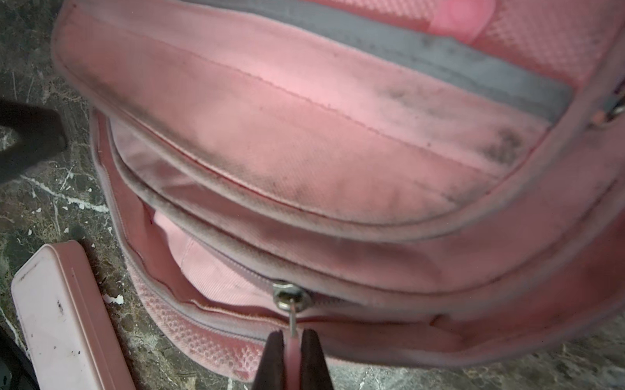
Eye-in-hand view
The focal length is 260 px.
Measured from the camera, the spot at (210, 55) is 9.0 cm away.
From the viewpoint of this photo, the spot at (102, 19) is 11.6 cm away.
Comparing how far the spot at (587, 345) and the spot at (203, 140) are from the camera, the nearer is the spot at (203, 140).
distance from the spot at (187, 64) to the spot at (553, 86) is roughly 10.5 cm
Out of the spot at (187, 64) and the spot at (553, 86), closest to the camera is the spot at (553, 86).
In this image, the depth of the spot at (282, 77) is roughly 7.9 cm.
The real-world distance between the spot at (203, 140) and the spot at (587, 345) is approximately 20.8 cm.
